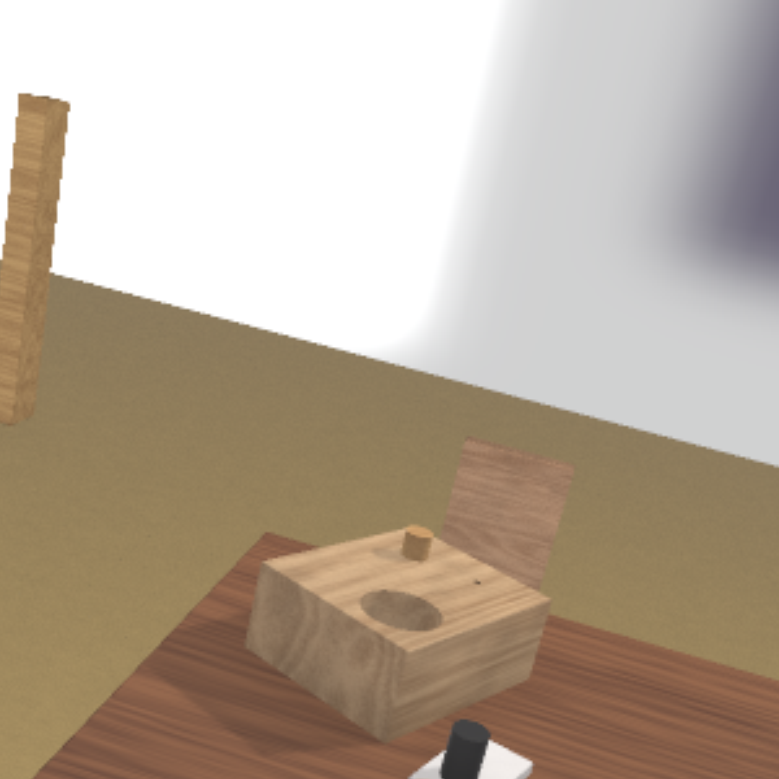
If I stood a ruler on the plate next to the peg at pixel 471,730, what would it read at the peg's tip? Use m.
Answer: 0.03
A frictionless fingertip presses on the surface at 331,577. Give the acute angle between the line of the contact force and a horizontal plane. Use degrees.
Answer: 90
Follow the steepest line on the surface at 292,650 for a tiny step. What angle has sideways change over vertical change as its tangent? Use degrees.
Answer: 0
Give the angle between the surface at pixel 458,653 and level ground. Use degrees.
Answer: 90
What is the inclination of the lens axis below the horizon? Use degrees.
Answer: 14
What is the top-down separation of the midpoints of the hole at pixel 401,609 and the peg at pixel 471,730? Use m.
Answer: 0.10
